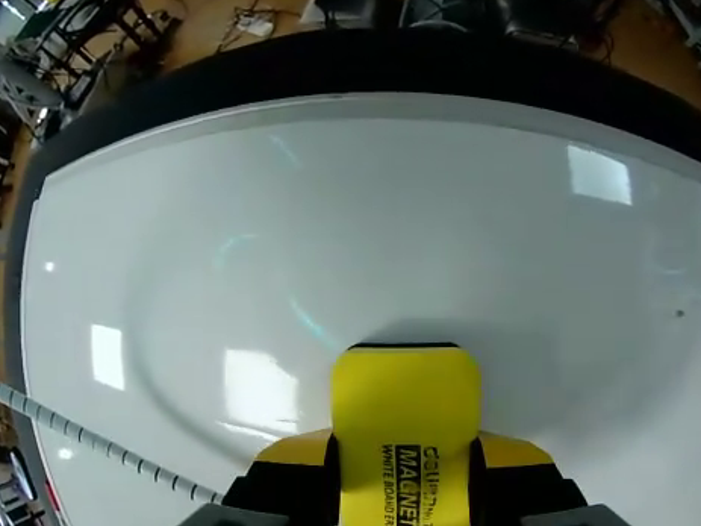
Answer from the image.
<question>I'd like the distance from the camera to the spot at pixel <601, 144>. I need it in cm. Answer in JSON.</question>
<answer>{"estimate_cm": 12}</answer>
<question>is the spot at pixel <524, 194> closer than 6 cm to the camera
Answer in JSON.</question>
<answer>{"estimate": false}</answer>
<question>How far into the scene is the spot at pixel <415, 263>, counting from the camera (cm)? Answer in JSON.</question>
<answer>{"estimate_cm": 13}</answer>
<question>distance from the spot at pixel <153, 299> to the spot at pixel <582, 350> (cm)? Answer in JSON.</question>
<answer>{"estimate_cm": 21}</answer>
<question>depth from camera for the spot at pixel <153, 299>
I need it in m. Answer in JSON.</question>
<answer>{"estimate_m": 0.15}</answer>
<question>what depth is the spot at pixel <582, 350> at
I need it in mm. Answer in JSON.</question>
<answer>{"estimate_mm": 106}</answer>
